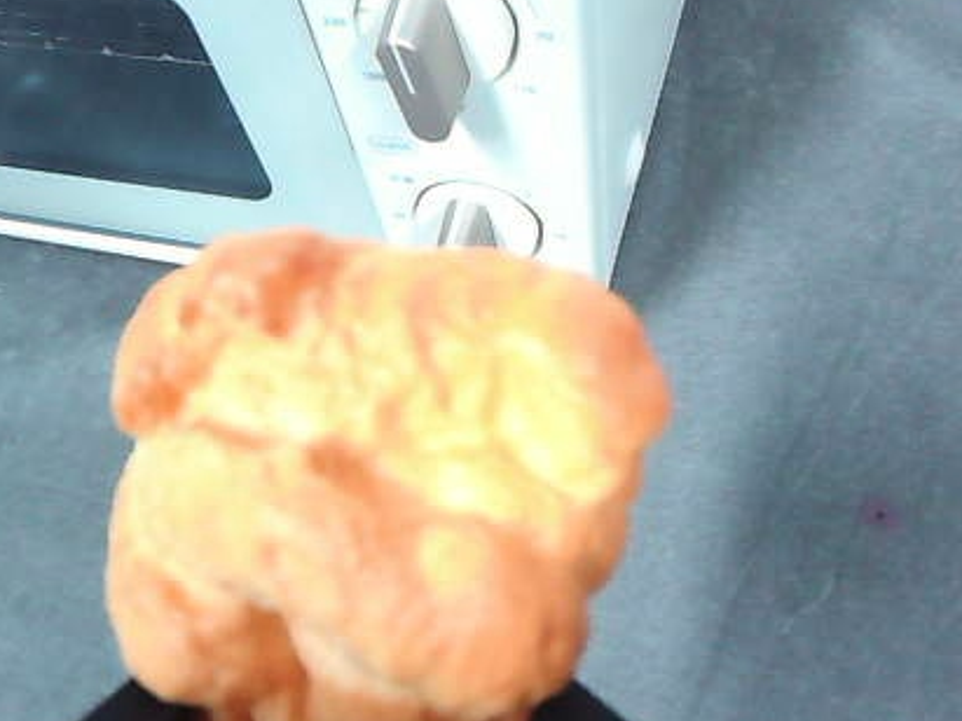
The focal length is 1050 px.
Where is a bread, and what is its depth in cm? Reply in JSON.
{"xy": [380, 483], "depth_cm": 8.6}
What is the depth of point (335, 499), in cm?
8.3
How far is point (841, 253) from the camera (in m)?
0.359
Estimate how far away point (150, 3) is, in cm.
27.2
